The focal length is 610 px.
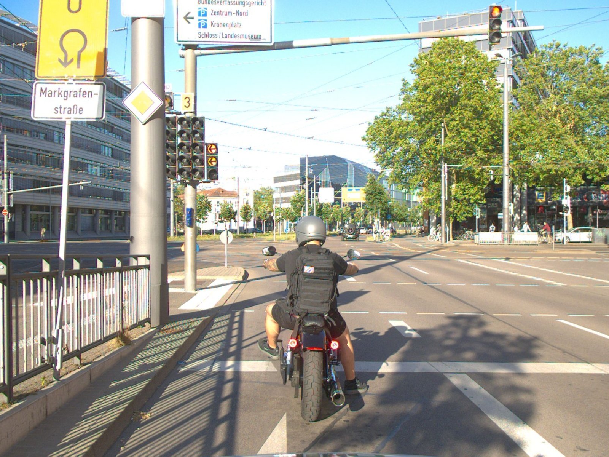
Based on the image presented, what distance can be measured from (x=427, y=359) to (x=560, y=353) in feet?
5.78

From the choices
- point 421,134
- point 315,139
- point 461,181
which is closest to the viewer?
point 315,139

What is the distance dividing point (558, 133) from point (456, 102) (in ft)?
33.8

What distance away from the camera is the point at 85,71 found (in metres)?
5.22

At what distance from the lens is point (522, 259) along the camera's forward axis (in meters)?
27.9

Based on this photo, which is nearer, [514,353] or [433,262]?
[514,353]

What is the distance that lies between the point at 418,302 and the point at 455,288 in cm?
343

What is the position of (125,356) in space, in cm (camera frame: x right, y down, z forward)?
(-187, 127, 644)

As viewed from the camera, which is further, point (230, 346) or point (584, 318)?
point (584, 318)

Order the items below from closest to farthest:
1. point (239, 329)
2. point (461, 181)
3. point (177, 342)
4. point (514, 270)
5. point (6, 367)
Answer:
point (6, 367) → point (177, 342) → point (239, 329) → point (514, 270) → point (461, 181)

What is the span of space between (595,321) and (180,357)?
714cm

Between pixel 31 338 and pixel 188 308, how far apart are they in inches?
261

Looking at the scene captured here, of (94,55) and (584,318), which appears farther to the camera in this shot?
(584,318)

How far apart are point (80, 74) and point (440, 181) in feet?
213

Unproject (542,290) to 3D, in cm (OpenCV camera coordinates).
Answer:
(606, 149, 1564)

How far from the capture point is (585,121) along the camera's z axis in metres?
60.4

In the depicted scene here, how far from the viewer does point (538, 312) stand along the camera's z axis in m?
11.4

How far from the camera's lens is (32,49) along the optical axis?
5088 millimetres

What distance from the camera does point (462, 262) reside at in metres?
25.7

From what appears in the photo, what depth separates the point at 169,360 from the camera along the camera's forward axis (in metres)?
6.46

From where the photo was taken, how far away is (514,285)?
16.8m

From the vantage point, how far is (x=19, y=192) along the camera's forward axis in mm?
69349

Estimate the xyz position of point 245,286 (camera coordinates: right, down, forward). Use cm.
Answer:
(-148, 138, 1548)
